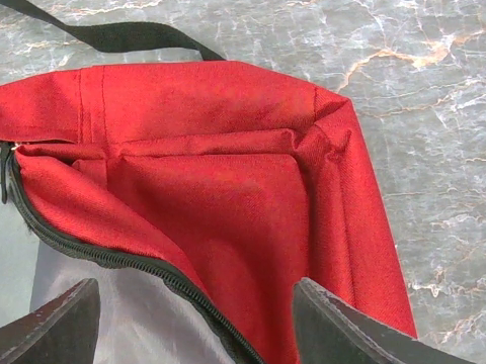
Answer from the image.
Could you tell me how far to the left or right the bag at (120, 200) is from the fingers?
left by 4.7 cm

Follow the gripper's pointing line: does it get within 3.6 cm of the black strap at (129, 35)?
no

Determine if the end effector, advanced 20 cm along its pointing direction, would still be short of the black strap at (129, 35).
yes

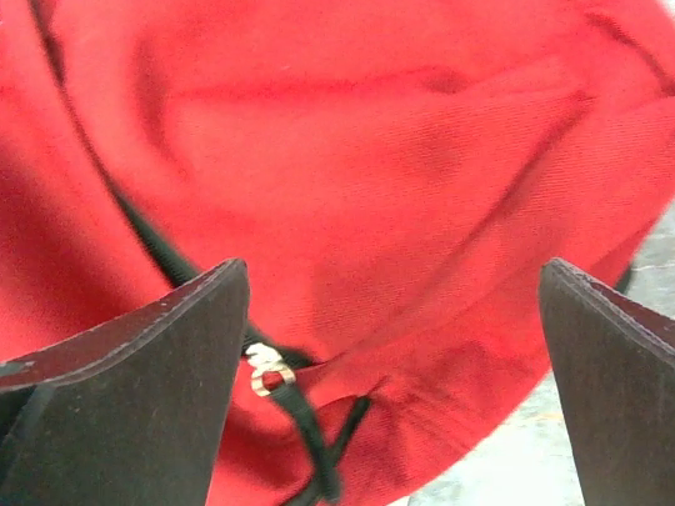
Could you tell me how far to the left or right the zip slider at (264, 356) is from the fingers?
left by 4.7 cm

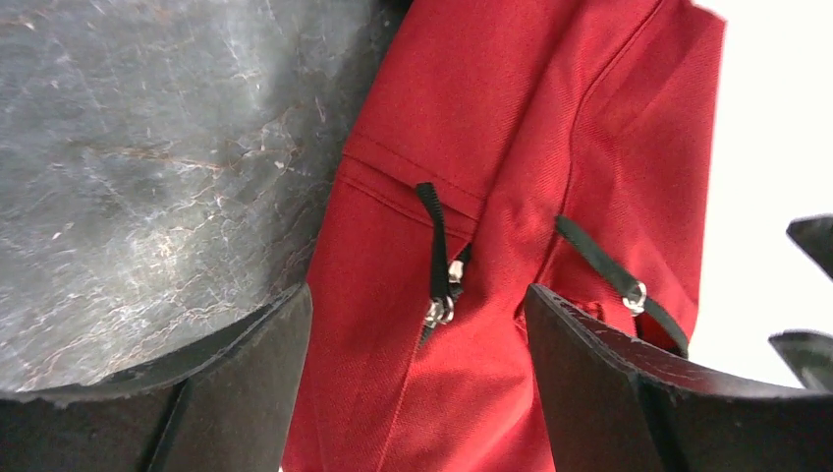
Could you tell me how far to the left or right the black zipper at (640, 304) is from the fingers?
right by 9.6 cm

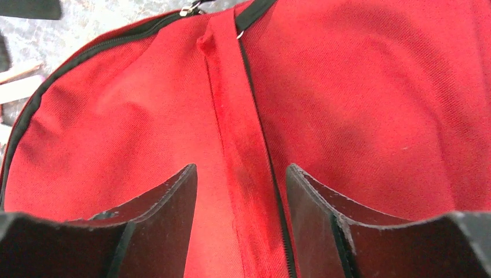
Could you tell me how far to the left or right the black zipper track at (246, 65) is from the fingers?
right by 0.3 cm

